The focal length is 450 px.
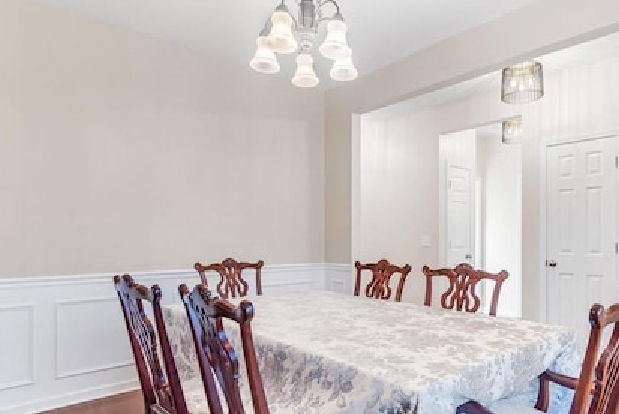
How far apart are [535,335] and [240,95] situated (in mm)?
3243

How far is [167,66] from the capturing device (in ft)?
12.3

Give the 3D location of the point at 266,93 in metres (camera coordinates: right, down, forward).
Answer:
(-0.37, -1.00, 4.26)

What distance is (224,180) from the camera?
3961 mm

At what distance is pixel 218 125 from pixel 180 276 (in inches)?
50.7

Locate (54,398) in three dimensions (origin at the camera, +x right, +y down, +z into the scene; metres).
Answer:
(-1.65, 1.27, 3.10)

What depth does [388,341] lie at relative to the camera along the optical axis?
1.56 m

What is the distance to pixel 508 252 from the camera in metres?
6.63

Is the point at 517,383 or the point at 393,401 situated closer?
the point at 393,401

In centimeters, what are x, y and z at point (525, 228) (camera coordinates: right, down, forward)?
(210, 21, 415)

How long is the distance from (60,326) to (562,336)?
308 cm

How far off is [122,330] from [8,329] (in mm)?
659

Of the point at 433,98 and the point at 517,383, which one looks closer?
the point at 517,383

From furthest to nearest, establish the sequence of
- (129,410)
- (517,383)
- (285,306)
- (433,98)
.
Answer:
(433,98), (129,410), (285,306), (517,383)

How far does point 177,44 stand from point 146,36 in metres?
0.22

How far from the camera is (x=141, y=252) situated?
3.53 metres

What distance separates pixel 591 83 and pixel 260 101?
288cm

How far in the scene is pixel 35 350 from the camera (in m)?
3.08

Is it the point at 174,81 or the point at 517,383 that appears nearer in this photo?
the point at 517,383

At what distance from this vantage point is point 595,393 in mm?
1077

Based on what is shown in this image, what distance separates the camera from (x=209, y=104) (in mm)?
3934

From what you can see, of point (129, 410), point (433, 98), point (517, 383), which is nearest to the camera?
point (517, 383)

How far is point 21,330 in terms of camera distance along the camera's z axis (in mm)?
3048
